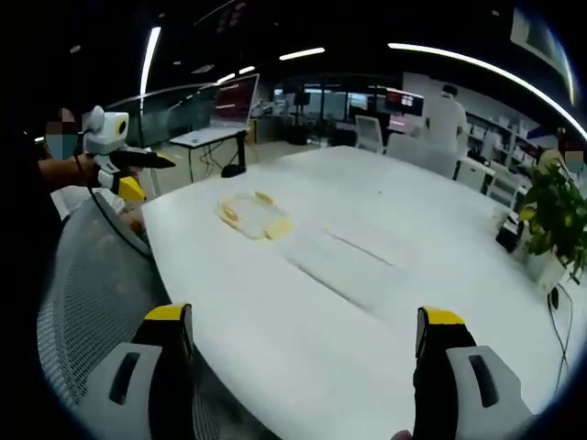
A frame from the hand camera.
The camera sees point x=285, y=135 at a depth of 465 cm.
The camera sees point x=299, y=362 at a depth of 18 cm.
The camera sees point x=375, y=309 at a depth of 23 cm.
